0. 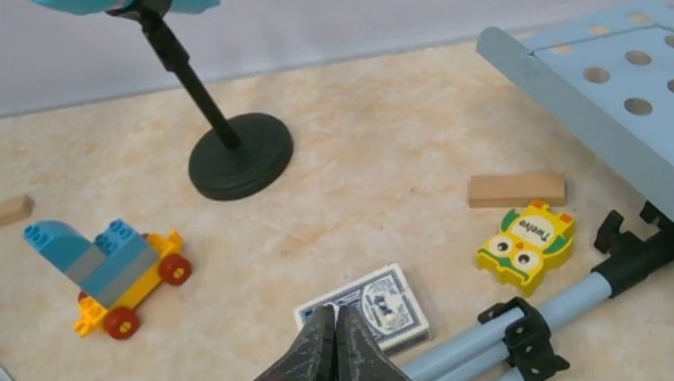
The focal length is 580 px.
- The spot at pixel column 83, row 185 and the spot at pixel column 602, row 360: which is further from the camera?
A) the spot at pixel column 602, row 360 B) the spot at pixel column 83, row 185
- B
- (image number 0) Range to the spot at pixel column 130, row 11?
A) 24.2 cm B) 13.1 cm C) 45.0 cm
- C
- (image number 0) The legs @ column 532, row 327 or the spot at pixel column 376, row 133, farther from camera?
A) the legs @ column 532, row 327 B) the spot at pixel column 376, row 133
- B
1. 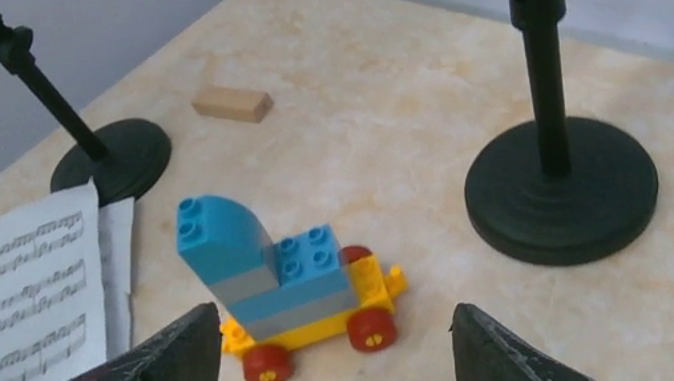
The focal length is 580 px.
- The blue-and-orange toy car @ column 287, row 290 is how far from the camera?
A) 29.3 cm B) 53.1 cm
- A
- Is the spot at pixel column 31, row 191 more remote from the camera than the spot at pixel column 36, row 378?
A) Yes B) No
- A
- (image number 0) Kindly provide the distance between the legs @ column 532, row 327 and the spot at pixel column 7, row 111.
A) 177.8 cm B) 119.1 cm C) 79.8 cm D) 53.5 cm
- C
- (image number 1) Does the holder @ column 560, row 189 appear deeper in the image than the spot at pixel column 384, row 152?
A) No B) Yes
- A
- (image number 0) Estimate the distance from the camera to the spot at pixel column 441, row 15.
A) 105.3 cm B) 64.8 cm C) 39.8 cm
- B
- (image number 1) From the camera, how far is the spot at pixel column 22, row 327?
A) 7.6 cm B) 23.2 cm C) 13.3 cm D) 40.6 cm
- D
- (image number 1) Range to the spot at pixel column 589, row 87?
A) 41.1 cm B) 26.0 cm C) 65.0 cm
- A
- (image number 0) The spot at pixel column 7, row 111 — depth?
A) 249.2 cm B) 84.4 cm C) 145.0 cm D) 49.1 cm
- B
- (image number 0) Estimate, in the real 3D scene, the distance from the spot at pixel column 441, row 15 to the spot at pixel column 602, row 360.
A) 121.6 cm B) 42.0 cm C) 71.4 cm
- B
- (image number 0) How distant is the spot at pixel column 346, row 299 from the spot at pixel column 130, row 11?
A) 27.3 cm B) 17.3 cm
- A
